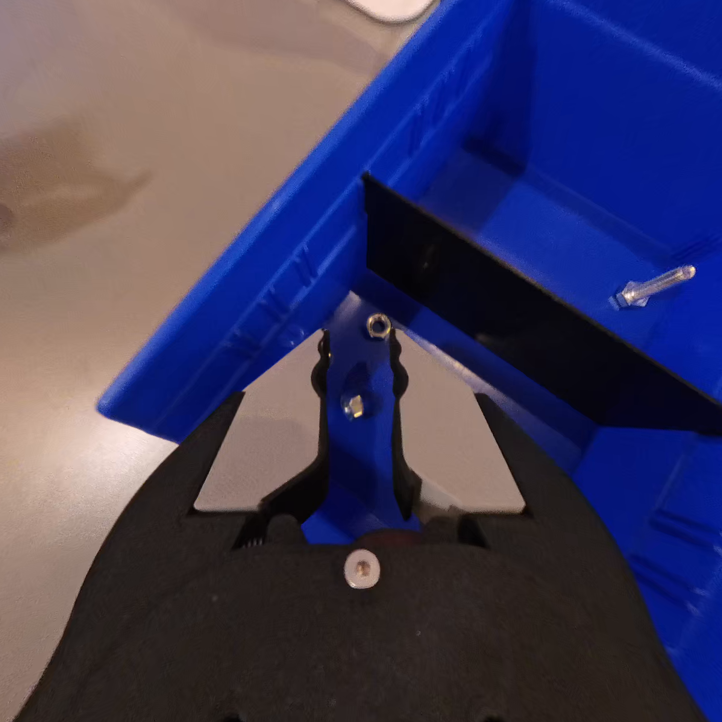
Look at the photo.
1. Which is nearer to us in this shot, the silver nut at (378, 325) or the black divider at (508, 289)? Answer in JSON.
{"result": "black divider"}
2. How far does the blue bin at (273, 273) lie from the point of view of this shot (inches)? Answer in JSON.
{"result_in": 5.0}
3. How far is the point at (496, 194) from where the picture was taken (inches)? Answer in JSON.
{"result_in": 8.6}
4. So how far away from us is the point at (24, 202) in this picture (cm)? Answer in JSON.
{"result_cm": 22.2}
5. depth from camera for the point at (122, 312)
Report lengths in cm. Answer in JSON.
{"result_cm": 20.9}
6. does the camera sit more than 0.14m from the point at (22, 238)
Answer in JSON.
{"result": true}
